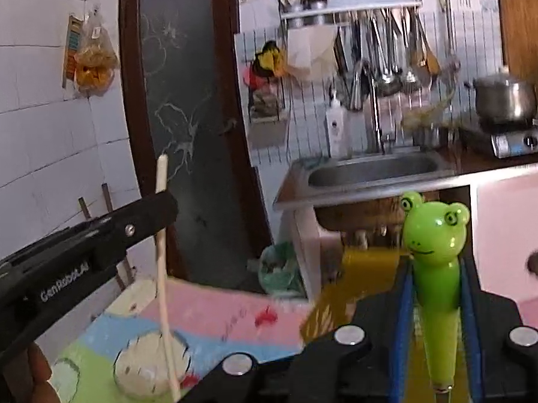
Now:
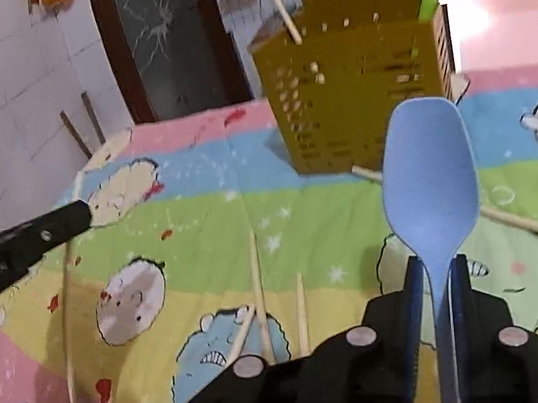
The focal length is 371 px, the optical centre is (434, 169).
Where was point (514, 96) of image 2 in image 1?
hidden
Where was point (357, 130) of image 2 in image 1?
hidden
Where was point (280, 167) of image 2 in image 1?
out of view
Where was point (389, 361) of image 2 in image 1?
on the gripper
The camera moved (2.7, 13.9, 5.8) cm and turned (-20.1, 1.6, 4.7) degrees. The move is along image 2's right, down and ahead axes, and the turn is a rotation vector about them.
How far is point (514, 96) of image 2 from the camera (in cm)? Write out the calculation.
Same point in image 1: hidden, so can't triangulate
Depth ~ 37.8 cm
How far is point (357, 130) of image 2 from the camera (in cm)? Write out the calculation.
Same point in image 1: hidden, so can't triangulate
Depth ~ 30.2 cm
